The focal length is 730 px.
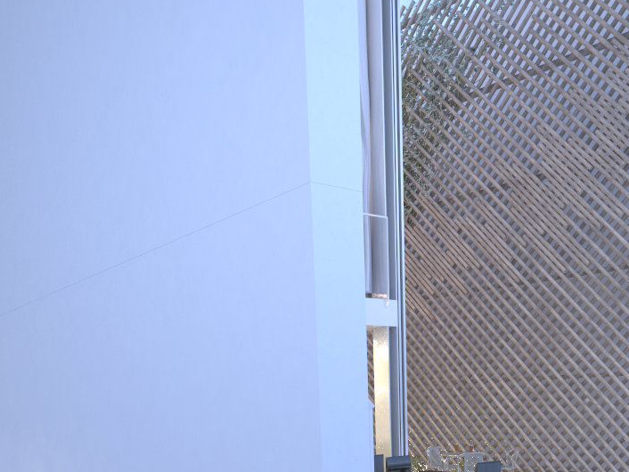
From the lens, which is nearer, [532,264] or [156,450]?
[156,450]

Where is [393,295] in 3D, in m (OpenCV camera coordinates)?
(0.51, 0.36, 5.01)

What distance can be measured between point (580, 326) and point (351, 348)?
13.2 feet

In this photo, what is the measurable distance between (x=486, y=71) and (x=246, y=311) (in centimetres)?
482

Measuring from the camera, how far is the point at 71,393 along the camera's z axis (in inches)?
158

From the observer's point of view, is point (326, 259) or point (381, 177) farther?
point (381, 177)

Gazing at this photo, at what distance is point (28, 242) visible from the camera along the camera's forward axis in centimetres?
457

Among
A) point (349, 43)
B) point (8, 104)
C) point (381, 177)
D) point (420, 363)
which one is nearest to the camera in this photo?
point (349, 43)

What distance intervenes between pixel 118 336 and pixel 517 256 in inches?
151

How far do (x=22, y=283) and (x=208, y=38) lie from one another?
2.45 m

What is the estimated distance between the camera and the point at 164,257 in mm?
3112

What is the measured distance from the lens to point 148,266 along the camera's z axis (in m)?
3.23

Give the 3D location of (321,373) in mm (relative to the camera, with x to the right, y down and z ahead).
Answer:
(16, 385, 2229)

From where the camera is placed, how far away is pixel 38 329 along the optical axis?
4462 millimetres

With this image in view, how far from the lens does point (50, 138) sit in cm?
421

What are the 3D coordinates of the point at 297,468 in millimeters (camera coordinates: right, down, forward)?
(-64, 696, 2272)

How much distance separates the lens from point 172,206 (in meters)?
3.06

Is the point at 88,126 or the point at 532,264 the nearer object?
the point at 88,126

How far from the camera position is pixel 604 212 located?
592 cm

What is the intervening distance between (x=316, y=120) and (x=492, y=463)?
2205 mm

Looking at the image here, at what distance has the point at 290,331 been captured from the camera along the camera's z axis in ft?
7.74

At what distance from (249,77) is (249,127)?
5.4 inches

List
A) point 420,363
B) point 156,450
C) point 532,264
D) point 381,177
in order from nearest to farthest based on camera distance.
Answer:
point 156,450, point 381,177, point 532,264, point 420,363
